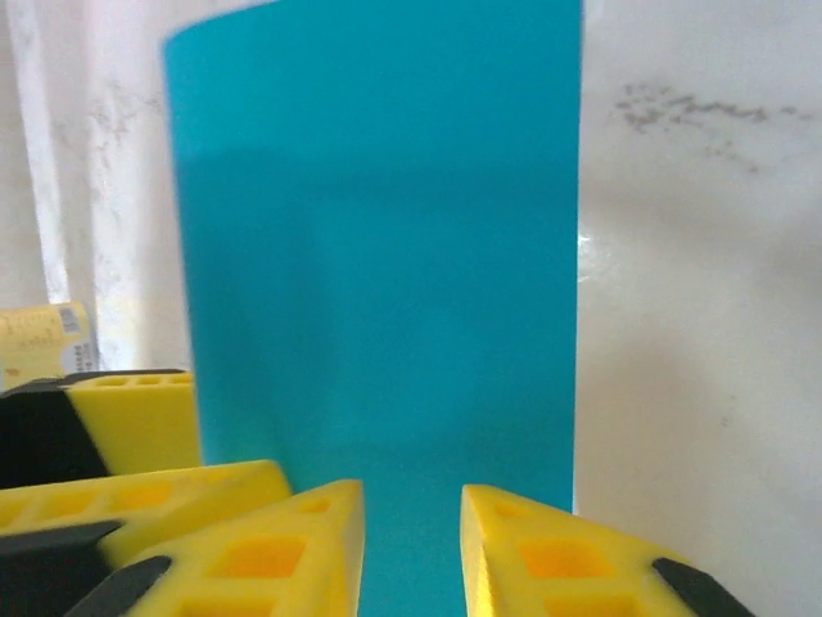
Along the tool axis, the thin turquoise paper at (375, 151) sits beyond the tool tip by 43 mm.
